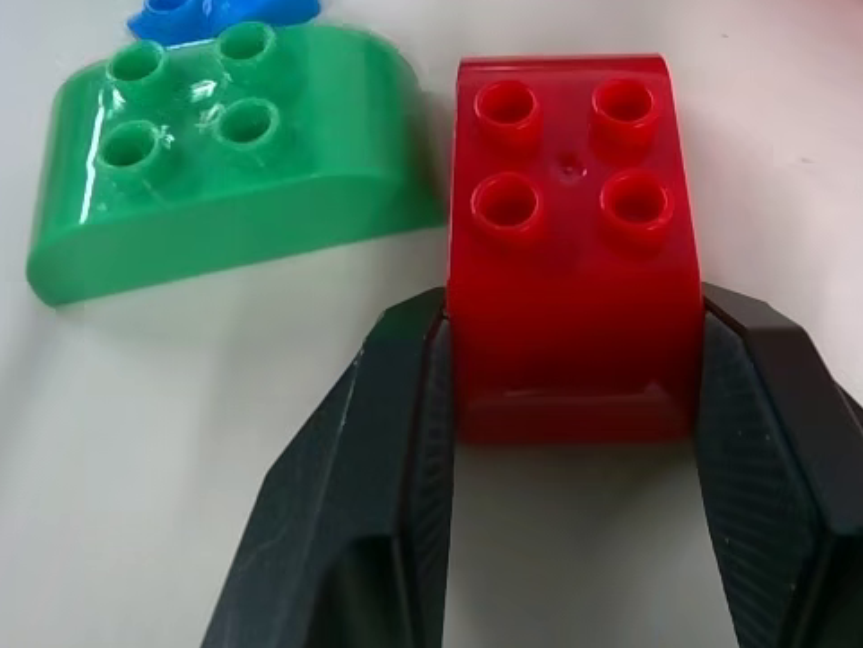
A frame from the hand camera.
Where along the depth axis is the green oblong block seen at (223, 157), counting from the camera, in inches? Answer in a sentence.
The distance between the lens and the green oblong block seen at (223, 157) is 3.8 in.

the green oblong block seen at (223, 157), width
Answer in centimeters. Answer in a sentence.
A grasp on the green oblong block seen at (223, 157) requires a jaw opening of about 3.3 cm.

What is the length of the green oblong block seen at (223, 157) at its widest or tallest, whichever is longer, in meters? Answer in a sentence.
The longest visible dimension of the green oblong block seen at (223, 157) is 0.054 m.

